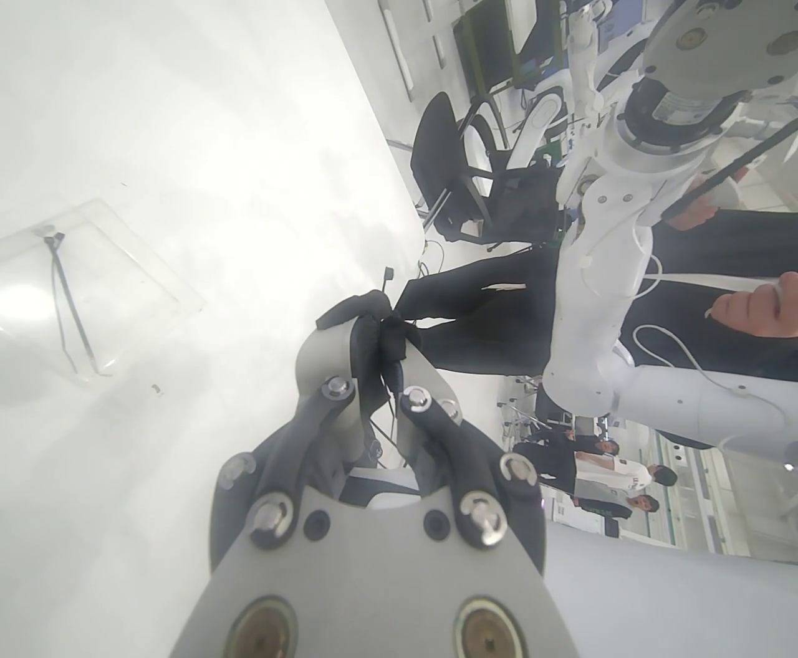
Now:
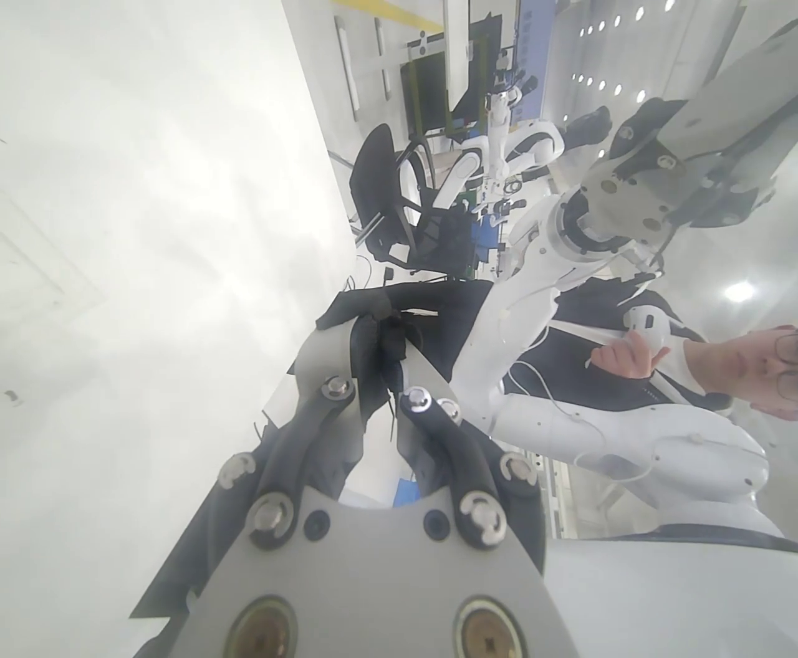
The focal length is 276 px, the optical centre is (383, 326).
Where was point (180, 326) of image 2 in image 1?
[269, 323]
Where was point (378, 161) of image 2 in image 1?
[438, 133]
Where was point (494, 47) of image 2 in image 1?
out of view
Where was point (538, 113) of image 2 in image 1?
[640, 16]
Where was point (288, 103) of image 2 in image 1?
[338, 92]
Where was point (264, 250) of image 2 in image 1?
[332, 244]
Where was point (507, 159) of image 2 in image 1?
[600, 88]
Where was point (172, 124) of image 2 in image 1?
[240, 139]
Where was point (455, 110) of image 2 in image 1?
[523, 51]
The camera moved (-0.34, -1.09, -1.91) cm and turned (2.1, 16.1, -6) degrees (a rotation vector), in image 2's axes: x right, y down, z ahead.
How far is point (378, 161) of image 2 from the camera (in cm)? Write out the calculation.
Same point in image 1: (438, 133)
Lens distortion: small
Without the rotation = (438, 133) rotated by (-2.1, -16.1, 6) degrees = (378, 155)
Disparity in y = 155 − 161 = -6 px, too small to triangulate
Depth ≈ 118.4 cm
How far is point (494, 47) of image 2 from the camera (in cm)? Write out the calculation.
Same point in image 1: out of view, so can't triangulate
Depth ≈ 246.7 cm
